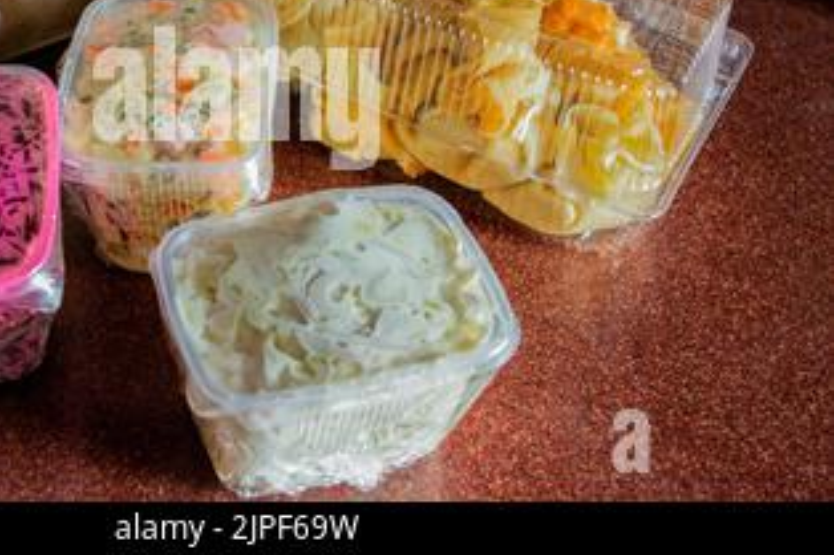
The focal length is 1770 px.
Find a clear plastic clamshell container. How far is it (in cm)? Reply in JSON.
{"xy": [484, 30], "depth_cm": 74.1}
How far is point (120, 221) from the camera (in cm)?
71.2
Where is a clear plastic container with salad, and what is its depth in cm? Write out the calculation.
Pixel: (330, 333)
Edges: (181, 367), (505, 298)
Apparent size = sqrt((505 - 181)**2 + (367 - 298)**2) = 331 px
Physical size ~ 11.9 cm
Distance = focal length * physical size / apparent size = 1770 * 11.9 / 331 = 63.6 cm
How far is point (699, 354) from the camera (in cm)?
70.4
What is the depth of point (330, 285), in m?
0.642
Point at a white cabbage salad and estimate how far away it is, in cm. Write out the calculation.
Pixel: (330, 296)
Edges: (181, 312), (479, 280)
Apparent size = sqrt((479 - 181)**2 + (312 - 280)**2) = 300 px
Physical size ~ 10.8 cm
Distance = focal length * physical size / apparent size = 1770 * 10.8 / 300 = 63.7 cm
